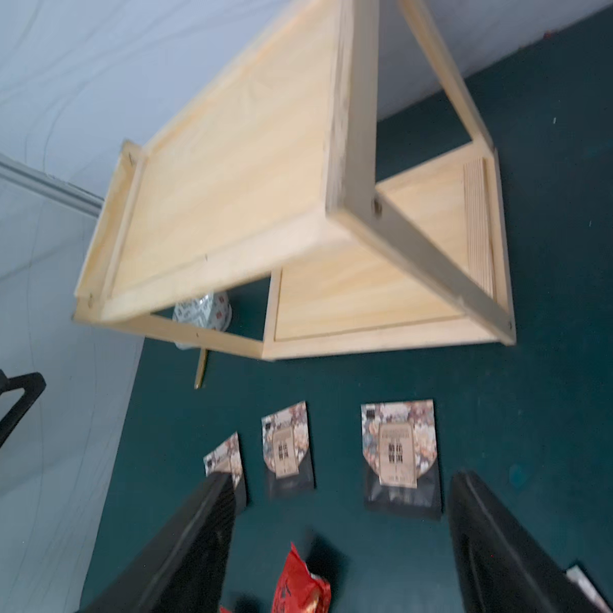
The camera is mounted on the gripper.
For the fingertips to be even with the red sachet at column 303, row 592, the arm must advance 4.1 inches.
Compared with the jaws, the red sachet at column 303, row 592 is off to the left.
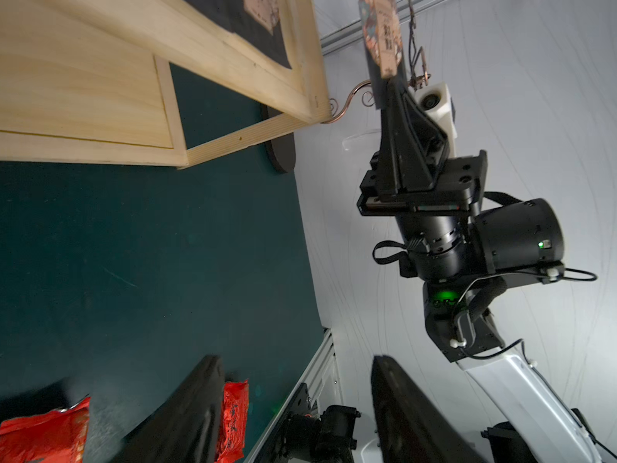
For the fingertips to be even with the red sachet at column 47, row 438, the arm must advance 1.7 inches.
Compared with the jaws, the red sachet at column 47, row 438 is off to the left.
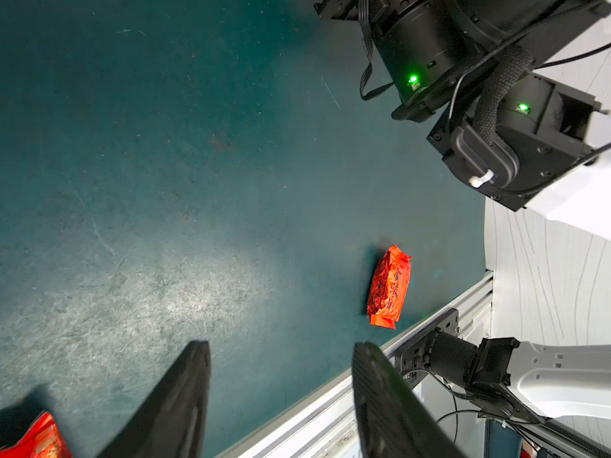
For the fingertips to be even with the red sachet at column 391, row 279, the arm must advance 8.9 inches.
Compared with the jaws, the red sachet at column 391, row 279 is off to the right.
